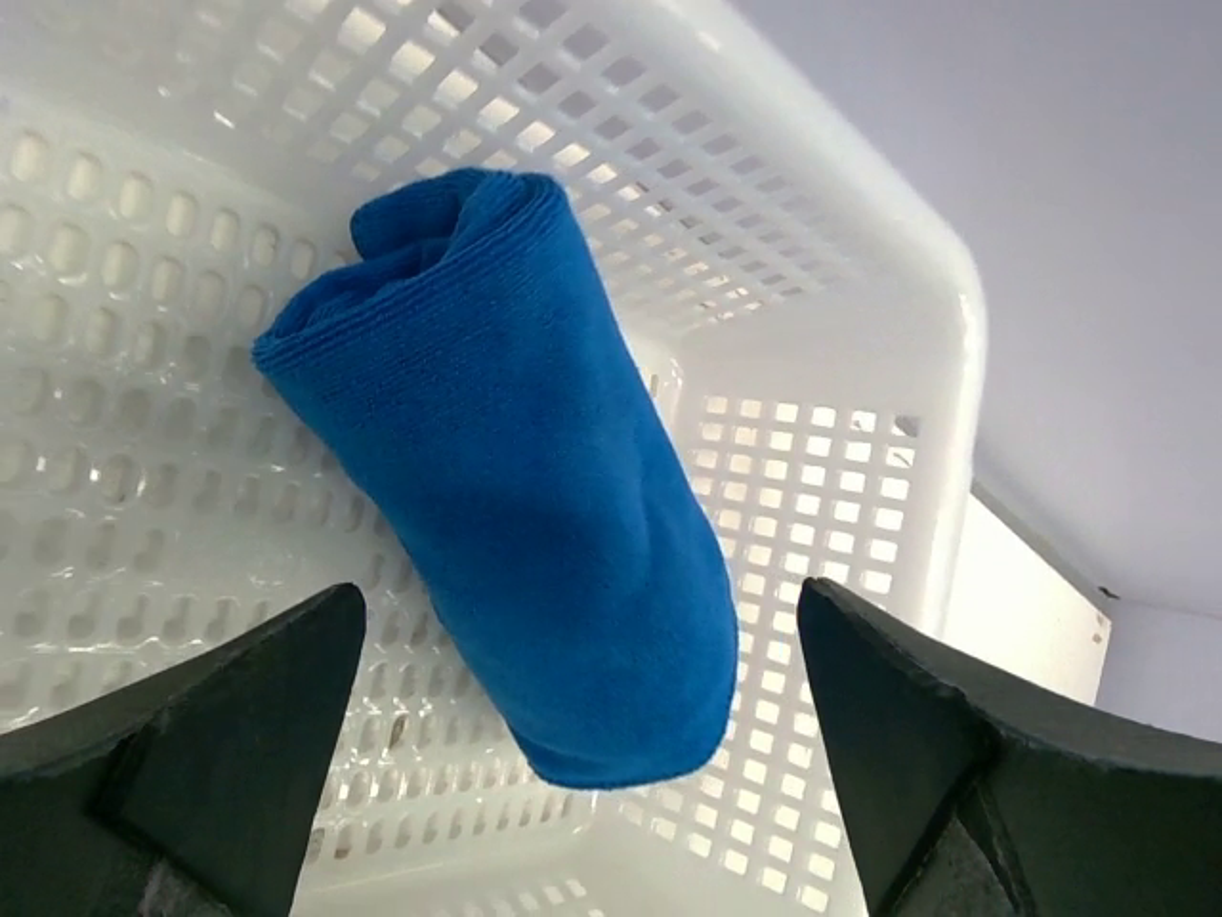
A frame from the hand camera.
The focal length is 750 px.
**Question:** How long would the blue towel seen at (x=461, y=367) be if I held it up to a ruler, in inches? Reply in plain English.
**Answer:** around 6.6 inches

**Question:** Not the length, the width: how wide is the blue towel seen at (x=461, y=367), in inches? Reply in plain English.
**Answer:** 2.7 inches wide.

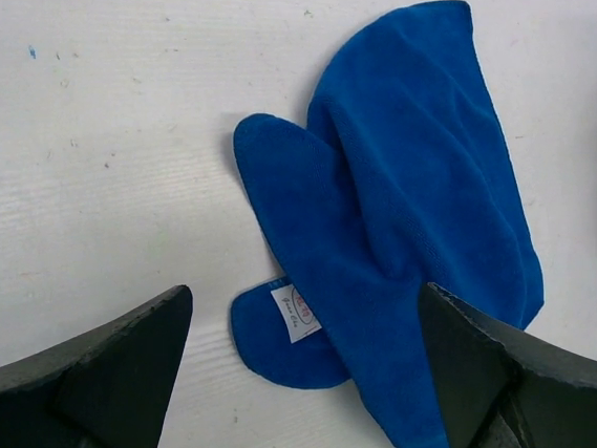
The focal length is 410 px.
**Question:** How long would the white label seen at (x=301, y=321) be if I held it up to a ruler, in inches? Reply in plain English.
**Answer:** around 1.3 inches

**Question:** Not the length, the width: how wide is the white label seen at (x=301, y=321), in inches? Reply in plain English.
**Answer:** 0.6 inches wide.

